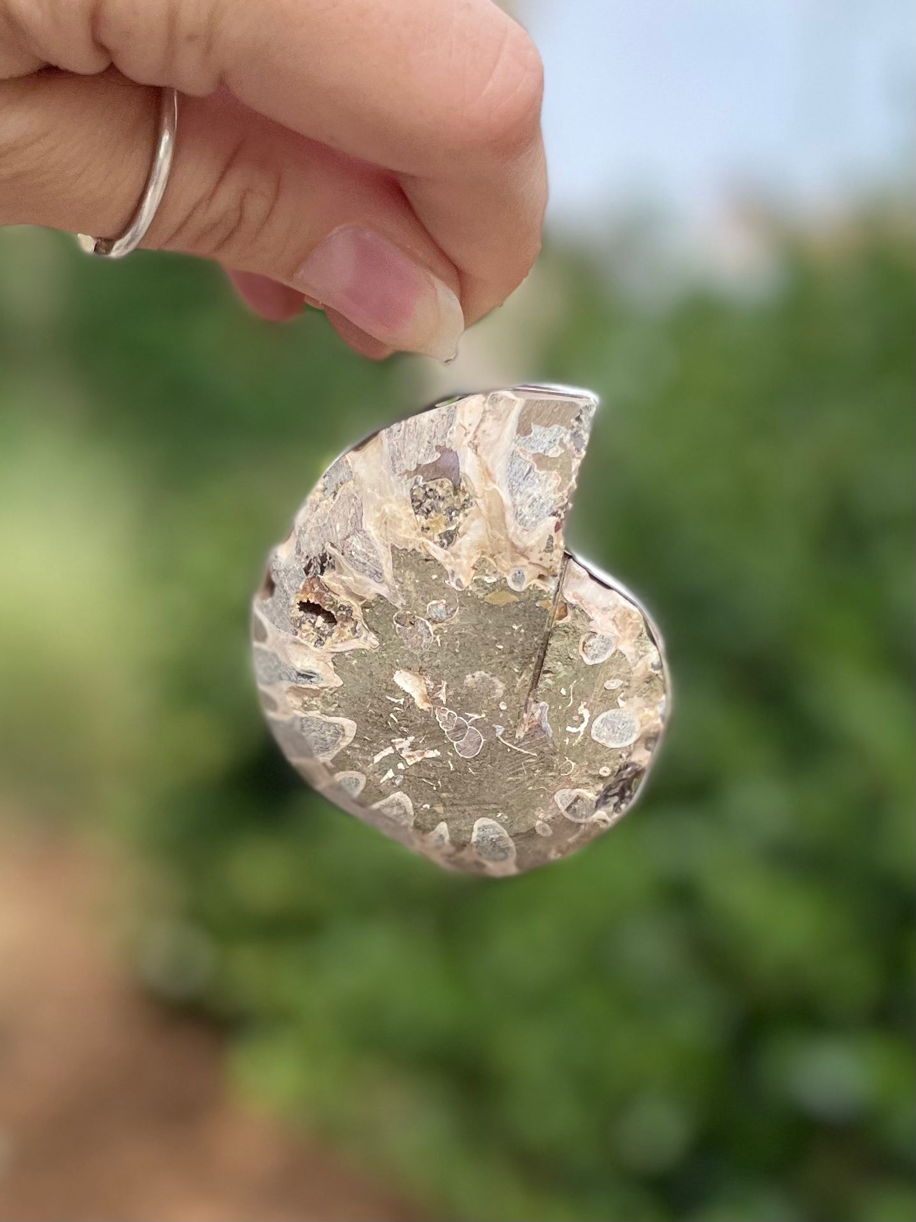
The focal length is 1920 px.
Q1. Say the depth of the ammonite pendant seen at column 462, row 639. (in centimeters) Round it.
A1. 19

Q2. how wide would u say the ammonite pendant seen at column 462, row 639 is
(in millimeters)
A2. 38

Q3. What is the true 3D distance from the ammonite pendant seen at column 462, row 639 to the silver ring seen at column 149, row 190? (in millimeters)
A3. 54

